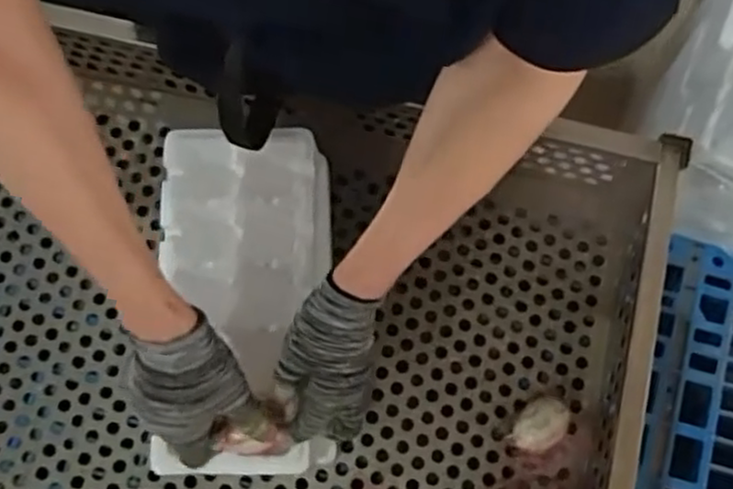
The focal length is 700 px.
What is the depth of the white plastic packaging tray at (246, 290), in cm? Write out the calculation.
Edge pixels: (213, 128), (210, 476)
Actual span ~ 30.4 cm
Span in pixels = sqrt((213 - 210)**2 + (476 - 128)**2) = 348 px
Depth = focal length * actual span / span in pixels = 700 * 30.4 / 348 = 61.1 cm
